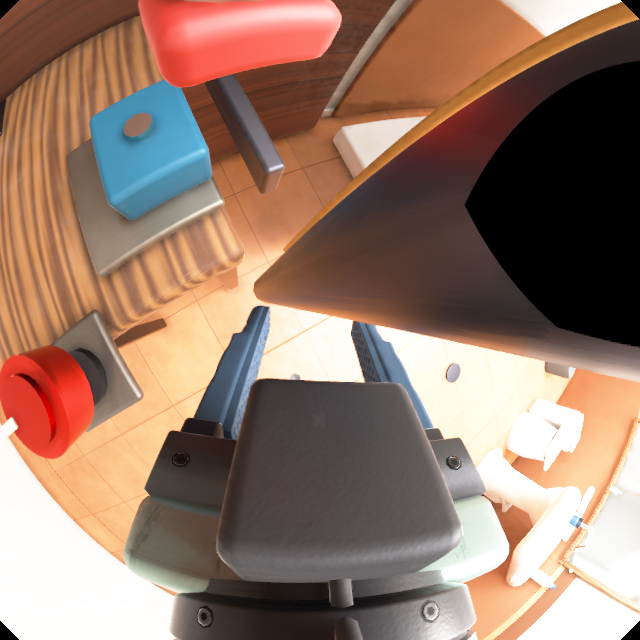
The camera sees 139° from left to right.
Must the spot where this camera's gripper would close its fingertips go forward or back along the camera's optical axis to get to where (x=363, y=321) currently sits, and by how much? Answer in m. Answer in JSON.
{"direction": "back", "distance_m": 0.112}

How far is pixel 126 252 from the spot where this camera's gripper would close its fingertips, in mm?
207

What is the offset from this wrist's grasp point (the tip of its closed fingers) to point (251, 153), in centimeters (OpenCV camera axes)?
(-5.7, -15.1, 3.3)

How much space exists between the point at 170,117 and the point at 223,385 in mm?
236

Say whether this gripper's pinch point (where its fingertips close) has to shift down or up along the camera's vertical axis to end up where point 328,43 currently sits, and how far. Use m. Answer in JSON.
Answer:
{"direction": "up", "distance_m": 0.081}

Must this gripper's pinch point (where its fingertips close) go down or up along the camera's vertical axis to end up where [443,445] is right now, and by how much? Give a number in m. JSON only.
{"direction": "down", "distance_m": 0.034}

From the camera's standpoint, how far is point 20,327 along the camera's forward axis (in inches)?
7.02

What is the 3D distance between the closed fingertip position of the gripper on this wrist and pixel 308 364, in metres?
0.991

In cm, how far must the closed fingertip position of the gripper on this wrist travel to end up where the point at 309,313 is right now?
95.4

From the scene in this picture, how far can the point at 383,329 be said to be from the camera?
48.71 inches

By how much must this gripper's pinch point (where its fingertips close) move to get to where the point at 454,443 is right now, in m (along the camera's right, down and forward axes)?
(0.043, 0.034, -0.107)

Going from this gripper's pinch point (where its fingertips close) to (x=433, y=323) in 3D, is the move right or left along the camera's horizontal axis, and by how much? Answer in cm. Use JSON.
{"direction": "right", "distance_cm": 1.9}

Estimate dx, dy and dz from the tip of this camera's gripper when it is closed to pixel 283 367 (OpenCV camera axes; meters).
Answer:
(-0.150, 0.202, 0.939)

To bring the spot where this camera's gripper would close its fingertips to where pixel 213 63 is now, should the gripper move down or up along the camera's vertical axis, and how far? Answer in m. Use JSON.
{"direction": "up", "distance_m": 0.064}

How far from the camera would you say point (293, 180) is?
3.439 ft

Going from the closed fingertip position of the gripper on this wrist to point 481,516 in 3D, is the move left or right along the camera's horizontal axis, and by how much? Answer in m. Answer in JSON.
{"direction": "right", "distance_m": 0.041}

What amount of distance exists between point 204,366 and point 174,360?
13.1cm

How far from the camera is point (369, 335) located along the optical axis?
13.8 centimetres

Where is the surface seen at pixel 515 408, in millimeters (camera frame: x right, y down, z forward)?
(1650, 747, 1722)

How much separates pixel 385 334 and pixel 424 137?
49.76 inches
